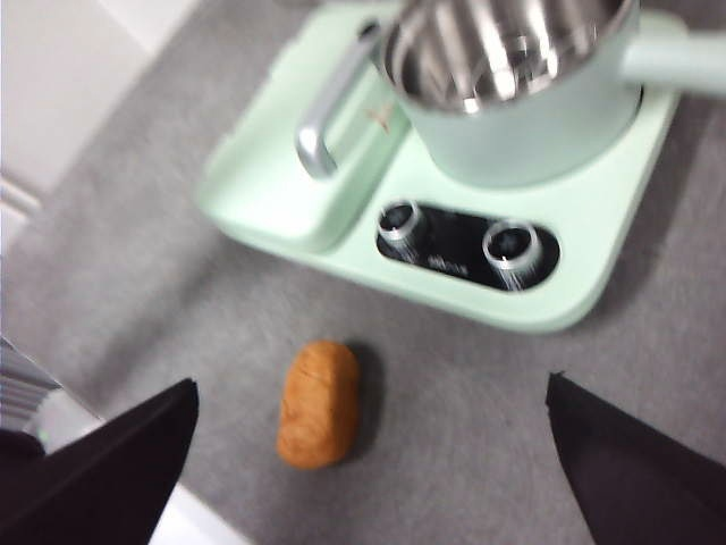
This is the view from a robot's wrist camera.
Q: What left-right and up-down translation of the end effector aligns it with the potato, leaving depth alone? Tell me briefly.
A: Roughly 3.7 cm left and 14.2 cm down.
Q: How far does the hand need to go straight ahead to be even with the potato? Tell me briefly.
A: 18.8 cm along the approach axis.
